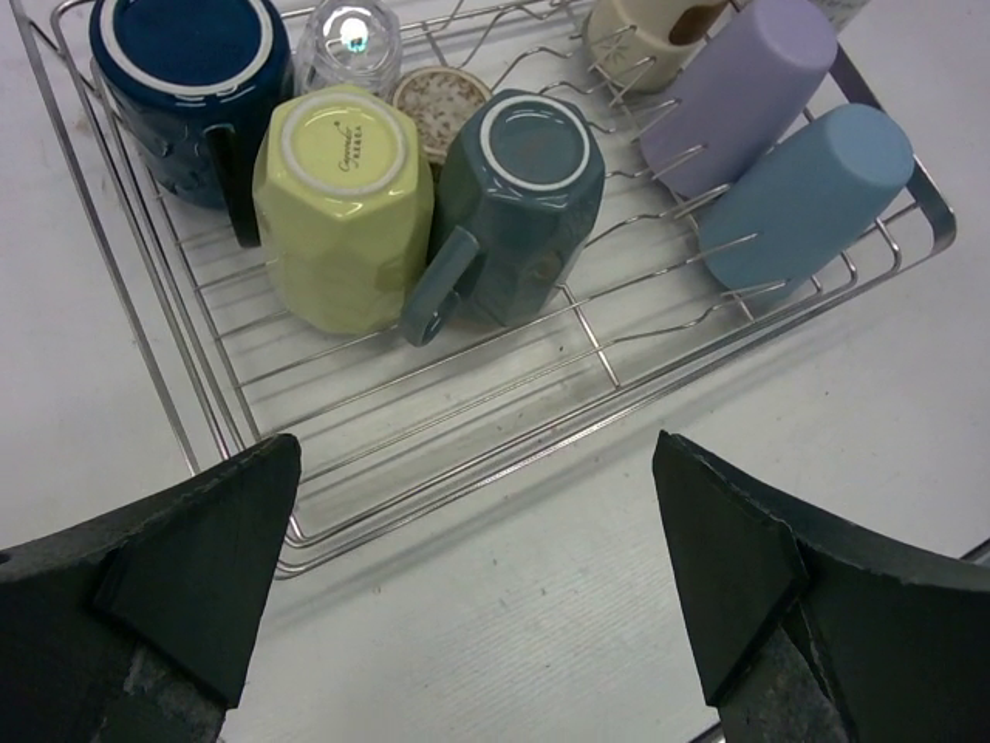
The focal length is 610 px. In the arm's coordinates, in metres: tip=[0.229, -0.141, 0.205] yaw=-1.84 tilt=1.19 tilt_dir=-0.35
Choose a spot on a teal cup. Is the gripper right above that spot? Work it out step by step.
Teal cup: at (520, 186)
Where the gripper would land: (416, 538)
Gap right in the image ≈ 0.026 m
Gap up in the image ≈ 0.128 m
Image right, in the arm's axes = (cos(yaw), sin(yaw)) = (cos(-1.84), sin(-1.84)) = (-0.266, -0.964)
Image up, in the arm's axes = (-sin(yaw), cos(yaw)) = (0.964, -0.266)
Move = gap right × image right + gap up × image up = 0.026 × (-0.266, -0.964) + 0.128 × (0.964, -0.266) = (0.116, -0.059) m
Goal = tip + move = (0.229, -0.141) + (0.116, -0.059) = (0.345, -0.200) m
Length of the move = √(0.116² + (-0.059)²) = 0.130 m
Lined up (within 0.02 m)? 0.130 ≥ 0.02, so no
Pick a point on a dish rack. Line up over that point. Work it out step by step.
Dish rack: at (407, 429)
Where the gripper would land: (416, 538)
Gap right in the image ≈ -0.008 m
Gap up in the image ≈ 0.060 m
Image right, in the arm's axes = (cos(yaw), sin(yaw)) = (cos(-1.84), sin(-1.84)) = (-0.266, -0.964)
Image up, in the arm's axes = (-sin(yaw), cos(yaw)) = (0.964, -0.266)
Move = gap right × image right + gap up × image up = -0.008 × (-0.266, -0.964) + 0.060 × (0.964, -0.266) = (0.060, -0.008) m
Goal = tip + move = (0.229, -0.141) + (0.060, -0.008) = (0.289, -0.149) m
Length of the move = √(0.060² + (-0.008)²) = 0.061 m
Lined up to begin with (within 0.02 m)? 0.061 ≥ 0.02, so no
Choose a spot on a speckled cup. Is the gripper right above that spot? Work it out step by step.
Speckled cup: at (438, 96)
Where the gripper would land: (416, 538)
Gap right in the image ≈ -0.004 m
Gap up in the image ≈ 0.233 m
Image right, in the arm's axes = (cos(yaw), sin(yaw)) = (cos(-1.84), sin(-1.84)) = (-0.266, -0.964)
Image up, in the arm's axes = (-sin(yaw), cos(yaw)) = (0.964, -0.266)
Move = gap right × image right + gap up × image up = -0.004 × (-0.266, -0.964) + 0.233 × (0.964, -0.266) = (0.226, -0.058) m
Goal = tip + move = (0.229, -0.141) + (0.226, -0.058) = (0.455, -0.199) m
Length of the move = √(0.226² + (-0.058)²) = 0.233 m
Lined up (within 0.02 m)? 0.233 ≥ 0.02, so no
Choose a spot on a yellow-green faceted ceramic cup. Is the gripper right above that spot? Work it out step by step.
Yellow-green faceted ceramic cup: at (342, 171)
Where the gripper would land: (416, 538)
Gap right in the image ≈ -0.045 m
Gap up in the image ≈ 0.129 m
Image right, in the arm's axes = (cos(yaw), sin(yaw)) = (cos(-1.84), sin(-1.84)) = (-0.266, -0.964)
Image up, in the arm's axes = (-sin(yaw), cos(yaw)) = (0.964, -0.266)
Move = gap right × image right + gap up × image up = -0.045 × (-0.266, -0.964) + 0.129 × (0.964, -0.266) = (0.136, 0.009) m
Goal = tip + move = (0.229, -0.141) + (0.136, 0.009) = (0.365, -0.132) m
Length of the move = √(0.136² + 0.009²) = 0.136 m
Lined up (within 0.02 m)? 0.136 ≥ 0.02, so no
